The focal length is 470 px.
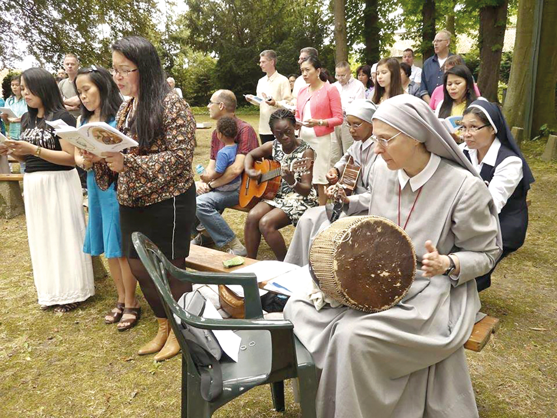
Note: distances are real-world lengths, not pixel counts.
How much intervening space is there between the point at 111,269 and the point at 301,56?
3.66 meters

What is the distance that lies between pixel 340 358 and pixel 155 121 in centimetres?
174

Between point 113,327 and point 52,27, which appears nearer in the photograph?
point 113,327

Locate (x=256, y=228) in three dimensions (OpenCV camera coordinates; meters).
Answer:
(-0.22, 0.20, 4.70)

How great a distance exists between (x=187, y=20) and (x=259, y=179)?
27464mm

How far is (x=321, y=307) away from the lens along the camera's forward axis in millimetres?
2326

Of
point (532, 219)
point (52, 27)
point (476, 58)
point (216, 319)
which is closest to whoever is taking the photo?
point (216, 319)

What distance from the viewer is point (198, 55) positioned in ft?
103

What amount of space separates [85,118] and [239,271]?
1.84m

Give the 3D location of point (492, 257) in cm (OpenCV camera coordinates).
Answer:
(108, 25, 238)

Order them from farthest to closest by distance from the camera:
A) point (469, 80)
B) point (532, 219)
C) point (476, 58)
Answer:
point (476, 58) > point (532, 219) > point (469, 80)

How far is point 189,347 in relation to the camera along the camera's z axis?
2.15 meters

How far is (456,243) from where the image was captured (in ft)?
7.86

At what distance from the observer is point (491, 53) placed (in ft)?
40.6

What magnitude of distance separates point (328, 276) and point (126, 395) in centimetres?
179

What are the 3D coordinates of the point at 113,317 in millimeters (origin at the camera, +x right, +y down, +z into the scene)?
(-1420, 938, 4062)

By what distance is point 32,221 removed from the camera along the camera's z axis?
412 centimetres

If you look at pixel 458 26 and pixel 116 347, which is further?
pixel 458 26

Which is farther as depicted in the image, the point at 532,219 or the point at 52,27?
the point at 52,27

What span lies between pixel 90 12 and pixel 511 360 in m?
24.1

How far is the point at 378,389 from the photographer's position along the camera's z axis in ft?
6.98

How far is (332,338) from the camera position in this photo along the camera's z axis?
2.14 meters

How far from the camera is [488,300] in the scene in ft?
13.7
